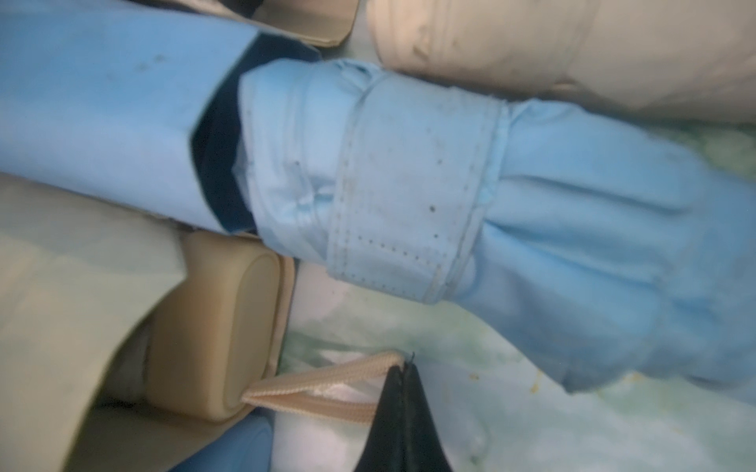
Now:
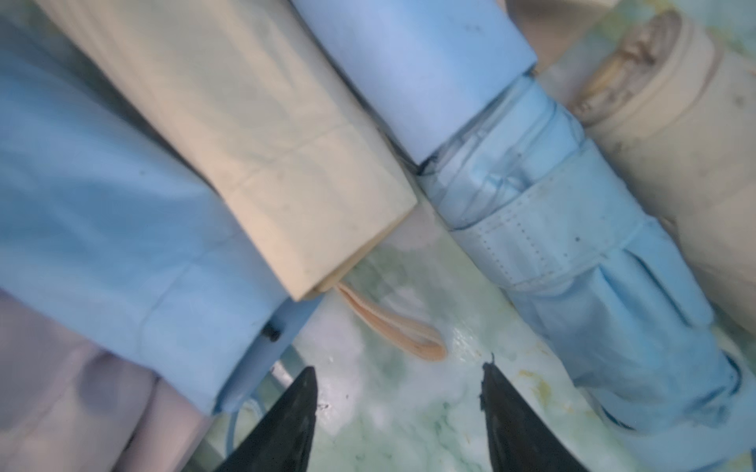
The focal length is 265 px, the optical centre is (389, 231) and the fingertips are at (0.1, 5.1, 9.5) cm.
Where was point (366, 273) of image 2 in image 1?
[302, 363]
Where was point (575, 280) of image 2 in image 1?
[474, 256]
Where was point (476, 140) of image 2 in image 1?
[252, 179]
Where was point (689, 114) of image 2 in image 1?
out of view
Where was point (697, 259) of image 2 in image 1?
[645, 99]
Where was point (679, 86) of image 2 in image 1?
out of view
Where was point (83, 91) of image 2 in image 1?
out of view
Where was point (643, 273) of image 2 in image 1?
[552, 190]
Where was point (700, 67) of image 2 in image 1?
out of view
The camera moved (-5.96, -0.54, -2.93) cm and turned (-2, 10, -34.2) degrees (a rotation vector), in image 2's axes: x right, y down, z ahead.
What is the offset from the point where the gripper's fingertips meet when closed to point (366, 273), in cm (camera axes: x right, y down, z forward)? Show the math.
Match in image 1: (302, 363)
Lens distortion: small
With the camera's turn undone = (302, 363) rotated by (2, -10, 34.2) degrees = (187, 273)
Shift in x = 187 - 366 = -179 px
Pixels from centre = 187 - 389 = -202 px
Depth = (focal length × move right - pixels from centre × move ahead) / shift = (265 × (-5.96) - (-202) × (-2.93)) / (-179) = (-1579.4 - 591.86) / (-179) = -2171.26 / (-179) = 12.1 cm
Right of the camera = (x - centre x) × depth / focal length = (366 - 389) × 12.1 / 265 = -1.1 cm
Down from the camera = (y - centre y) × depth / focal length = (273 - 231) × 12.1 / 265 = 1.9 cm
From the fingertips = (right, down, depth) - fingertips = (-1.1, 1.9, 12.1) - (0.1, 5.1, 9.5) = (-1.2, -3.2, 2.6) cm
Between the fingers? no
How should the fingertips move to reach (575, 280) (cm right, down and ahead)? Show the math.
Match in image 1: (474, 256)
Lens distortion: small
With the camera's turn undone = (474, 256) rotated by (2, -10, 34.2) degrees = (403, 275)
Shift in x = 403 - 575 = -172 px
Pixels from centre = 403 - 389 = 14 px
Depth = (focal length × move right - pixels from centre × move ahead) / shift = (265 × (-5.96) - 14 × (-2.93)) / (-172) = (-1579.4 - (-41.02)) / (-172) = -1538.38 / (-172) = 8.9 cm
Right of the camera ≈ 6.2 cm
Down from the camera ≈ 1.5 cm
From the fingertips = (right, down, depth) - fingertips = (6.2, 1.5, 8.9) - (0.1, 5.1, 9.5) = (6.1, -3.6, -0.6) cm
Between the fingers? no
